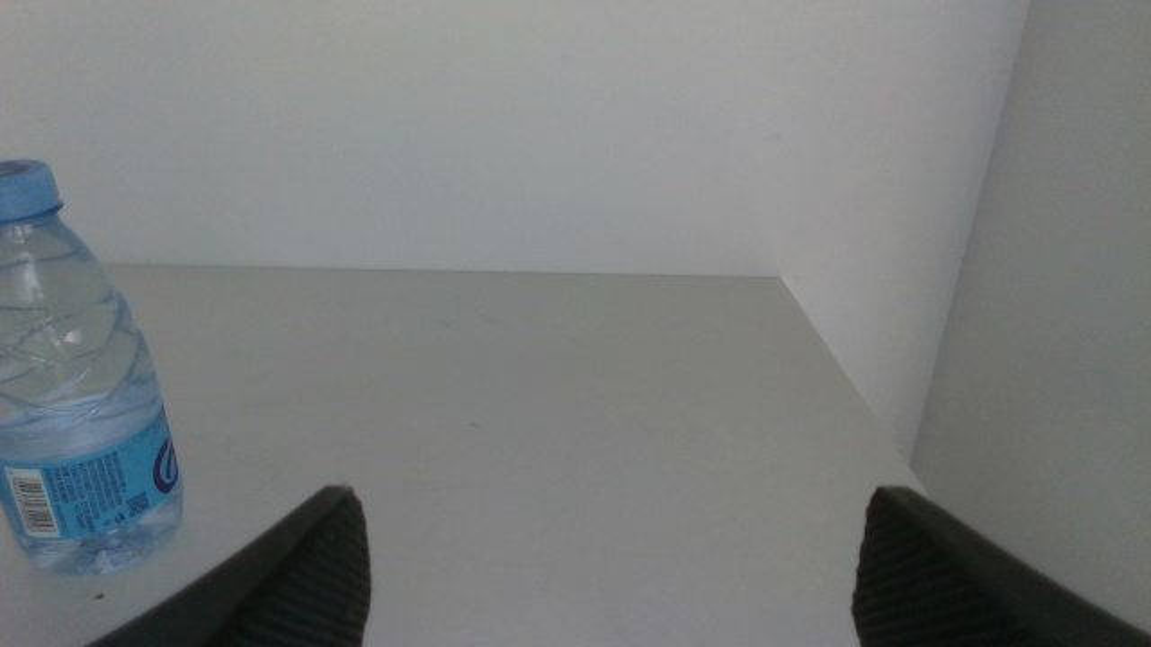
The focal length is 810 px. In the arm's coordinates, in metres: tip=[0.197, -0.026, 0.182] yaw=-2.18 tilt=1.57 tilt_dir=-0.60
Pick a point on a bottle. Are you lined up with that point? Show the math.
Bottle: pixel (90, 473)
Spot straight below the gripper: below the image
Offset right in the image ~ -0.191 m
Offset up in the image ~ 0.169 m
Image right, in the arm's axes = (cos(yaw), sin(yaw)) = (cos(-2.18), sin(-2.18)) = (-0.572, -0.820)
Image up, in the arm's axes = (-sin(yaw), cos(yaw)) = (0.820, -0.572)
Move = offset right * image right + offset up * image up = -0.191 * (-0.572, -0.820) + 0.169 * (0.820, -0.572) = (0.248, 0.060) m
New position = tip + move = (0.197, -0.026) + (0.248, 0.060) = (0.445, 0.034) m
Distance to move = sqrt(0.248**2 + 0.060**2) = 0.255 m
Lined up (within 0.02 m)? 0.255 >= 0.02, so no
